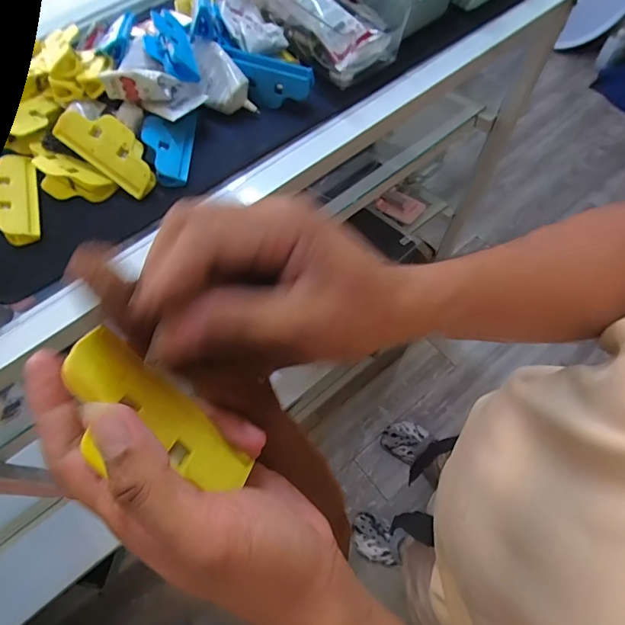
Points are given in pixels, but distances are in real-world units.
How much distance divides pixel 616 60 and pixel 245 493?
2555 mm

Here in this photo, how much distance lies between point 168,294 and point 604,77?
2.48m

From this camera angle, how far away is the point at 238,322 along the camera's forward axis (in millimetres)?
179

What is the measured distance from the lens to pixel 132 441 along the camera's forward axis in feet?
0.52

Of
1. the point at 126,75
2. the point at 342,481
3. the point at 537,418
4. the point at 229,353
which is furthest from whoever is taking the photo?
the point at 342,481

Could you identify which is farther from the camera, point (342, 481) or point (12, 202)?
point (342, 481)

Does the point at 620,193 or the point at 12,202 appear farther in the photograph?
the point at 620,193

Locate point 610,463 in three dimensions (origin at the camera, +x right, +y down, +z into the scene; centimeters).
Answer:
(13.8, 7.0, 19.7)

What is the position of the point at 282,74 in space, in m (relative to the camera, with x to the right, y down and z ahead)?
(-0.030, -0.234, 0.417)

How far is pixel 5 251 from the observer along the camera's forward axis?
379 millimetres

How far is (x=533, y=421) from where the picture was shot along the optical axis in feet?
0.92

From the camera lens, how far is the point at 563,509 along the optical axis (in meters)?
0.21

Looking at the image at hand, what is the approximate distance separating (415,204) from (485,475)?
28.83 inches

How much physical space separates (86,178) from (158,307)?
11.82 inches

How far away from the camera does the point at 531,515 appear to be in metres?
0.24

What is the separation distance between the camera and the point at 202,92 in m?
0.42

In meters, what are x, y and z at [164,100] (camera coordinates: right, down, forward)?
(-0.142, -0.203, 0.407)

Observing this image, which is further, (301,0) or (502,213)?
(502,213)

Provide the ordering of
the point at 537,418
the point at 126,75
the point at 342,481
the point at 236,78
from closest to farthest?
the point at 537,418, the point at 126,75, the point at 236,78, the point at 342,481

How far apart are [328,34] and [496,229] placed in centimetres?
139.4

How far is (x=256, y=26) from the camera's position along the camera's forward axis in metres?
0.44

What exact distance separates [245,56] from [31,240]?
26.7cm

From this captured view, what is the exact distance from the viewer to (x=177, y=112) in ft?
1.32
